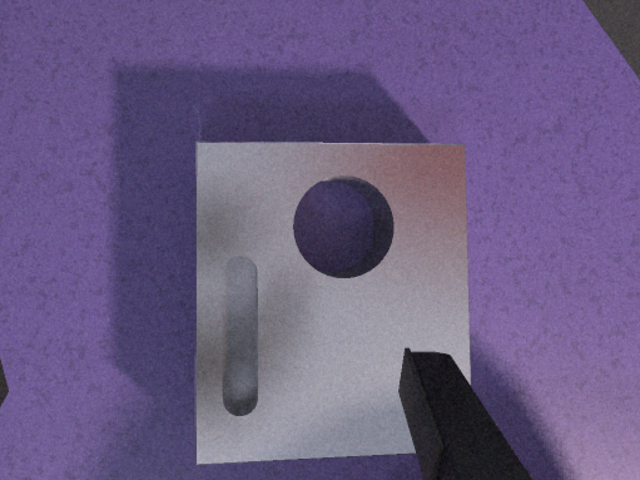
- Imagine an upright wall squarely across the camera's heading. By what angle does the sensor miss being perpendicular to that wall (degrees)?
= 11
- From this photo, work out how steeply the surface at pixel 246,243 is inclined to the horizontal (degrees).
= 0
